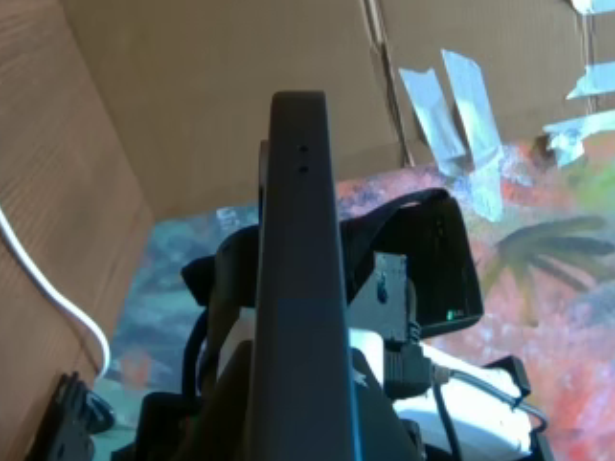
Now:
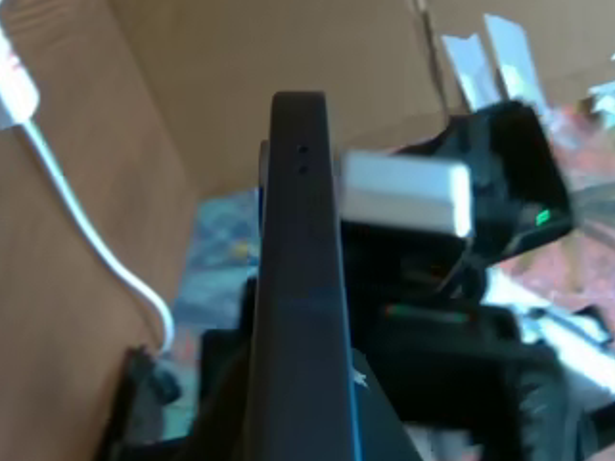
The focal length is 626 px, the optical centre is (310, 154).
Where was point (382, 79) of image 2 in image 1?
[339, 109]
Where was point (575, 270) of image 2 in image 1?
[530, 304]
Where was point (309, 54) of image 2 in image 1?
[267, 82]
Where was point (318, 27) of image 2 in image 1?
[277, 56]
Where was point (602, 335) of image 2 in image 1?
[516, 388]
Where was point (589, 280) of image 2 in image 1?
[543, 314]
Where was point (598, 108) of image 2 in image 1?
[553, 145]
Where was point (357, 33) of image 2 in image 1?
[315, 63]
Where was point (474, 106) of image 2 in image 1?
[429, 139]
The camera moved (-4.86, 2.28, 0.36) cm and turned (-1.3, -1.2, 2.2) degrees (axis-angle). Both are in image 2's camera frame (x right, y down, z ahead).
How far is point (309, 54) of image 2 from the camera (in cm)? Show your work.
Same point in image 1: (267, 82)
Lens distortion: small
Without the rotation = (267, 82) rotated by (1.3, 1.2, -2.2) degrees = (277, 69)
Disparity in x = 277 - 309 = -32 px
Pixels from centre = 277 - 310 = -33 px
Depth = (focal length × move right - pixels from centre × move ahead) / disparity = (626 × (-4.86) - (-33) × 0.36) / (-32) = (-3042.36 - (-11.88)) / (-32) = -3030.48 / (-32) = 94.7 cm
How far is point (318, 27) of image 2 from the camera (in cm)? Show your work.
Same point in image 1: (277, 56)
Lens distortion: small
Without the rotation = (277, 56) rotated by (1.3, 1.2, -2.2) degrees = (286, 43)
Disparity in x = 286 - 318 = -32 px
Pixels from centre = 286 - 310 = -24 px
Depth = (focal length × move right - pixels from centre × move ahead) / disparity = (626 × (-4.86) - (-24) × 0.36) / (-32) = (-3042.36 - (-8.64)) / (-32) = -3033.72 / (-32) = 94.8 cm
